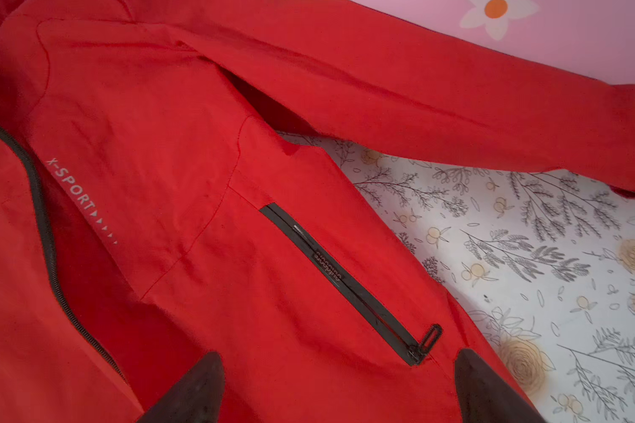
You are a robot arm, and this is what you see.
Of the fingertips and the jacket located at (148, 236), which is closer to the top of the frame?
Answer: the jacket located at (148, 236)
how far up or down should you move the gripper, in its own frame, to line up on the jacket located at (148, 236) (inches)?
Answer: 1.9 inches down
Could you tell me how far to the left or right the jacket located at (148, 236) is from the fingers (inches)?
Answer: 6.8 inches left
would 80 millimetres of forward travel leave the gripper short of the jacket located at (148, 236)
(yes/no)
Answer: yes
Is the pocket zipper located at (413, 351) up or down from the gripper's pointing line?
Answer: down
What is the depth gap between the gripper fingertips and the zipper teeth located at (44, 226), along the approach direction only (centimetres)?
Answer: 14.0 centimetres
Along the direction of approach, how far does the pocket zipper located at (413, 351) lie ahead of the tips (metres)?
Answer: 0.101 metres
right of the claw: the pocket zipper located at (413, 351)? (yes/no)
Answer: yes
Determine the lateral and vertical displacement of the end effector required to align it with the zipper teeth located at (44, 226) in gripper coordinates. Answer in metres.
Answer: 0.245 metres left, 0.029 metres down
